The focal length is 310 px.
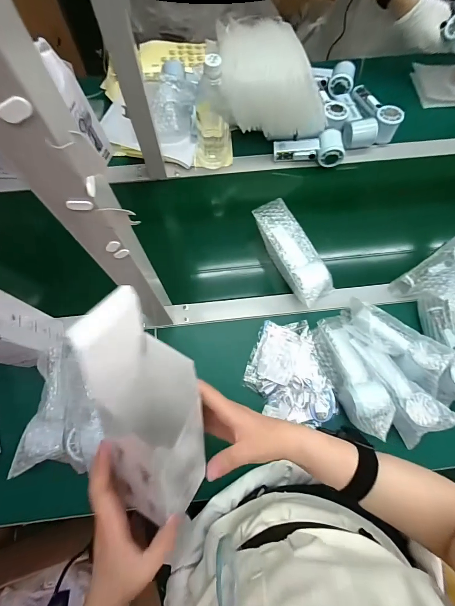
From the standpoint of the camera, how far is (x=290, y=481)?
467 millimetres

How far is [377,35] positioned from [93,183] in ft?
2.823

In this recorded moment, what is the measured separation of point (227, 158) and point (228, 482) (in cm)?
64.6

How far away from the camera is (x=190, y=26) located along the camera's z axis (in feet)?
4.186

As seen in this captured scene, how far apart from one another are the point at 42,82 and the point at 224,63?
0.498 metres

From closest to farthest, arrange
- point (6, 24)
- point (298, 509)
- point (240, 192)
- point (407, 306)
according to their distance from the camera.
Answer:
point (6, 24) < point (298, 509) < point (407, 306) < point (240, 192)

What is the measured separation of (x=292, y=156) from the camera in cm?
69.0

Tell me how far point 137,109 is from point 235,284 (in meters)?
0.630

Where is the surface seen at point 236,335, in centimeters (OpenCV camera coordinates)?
(1.8, 6.6, 62.5)

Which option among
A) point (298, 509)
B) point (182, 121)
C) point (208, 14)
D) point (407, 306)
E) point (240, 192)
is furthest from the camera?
point (208, 14)

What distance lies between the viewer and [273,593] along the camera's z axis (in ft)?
0.722

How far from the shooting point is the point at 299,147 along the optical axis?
2.236 ft

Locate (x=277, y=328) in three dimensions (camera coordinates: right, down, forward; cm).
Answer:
(9.2, 4.6, 56.0)

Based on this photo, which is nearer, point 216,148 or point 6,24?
point 6,24

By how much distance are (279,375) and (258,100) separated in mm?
525

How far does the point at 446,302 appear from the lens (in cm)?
54.7

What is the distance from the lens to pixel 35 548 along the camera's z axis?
0.964 metres

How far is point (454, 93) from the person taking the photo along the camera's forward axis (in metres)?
0.726

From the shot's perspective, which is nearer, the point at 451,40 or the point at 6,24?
the point at 6,24

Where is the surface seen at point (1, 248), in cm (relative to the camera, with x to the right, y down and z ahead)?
(-47.7, -11.5, 64.7)

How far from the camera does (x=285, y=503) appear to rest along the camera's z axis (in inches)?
14.29

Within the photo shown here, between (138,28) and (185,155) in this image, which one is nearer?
(185,155)

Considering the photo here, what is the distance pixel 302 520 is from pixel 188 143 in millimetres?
717
